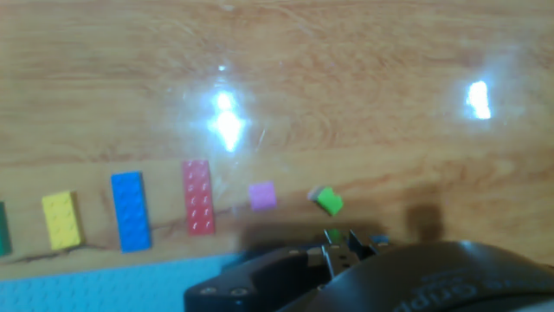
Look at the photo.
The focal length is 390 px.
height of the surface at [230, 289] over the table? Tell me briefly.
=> Its height is 0.145 m.
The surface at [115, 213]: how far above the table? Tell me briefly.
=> Its height is 0.000 m.
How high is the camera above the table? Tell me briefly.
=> The camera is at 0.258 m.
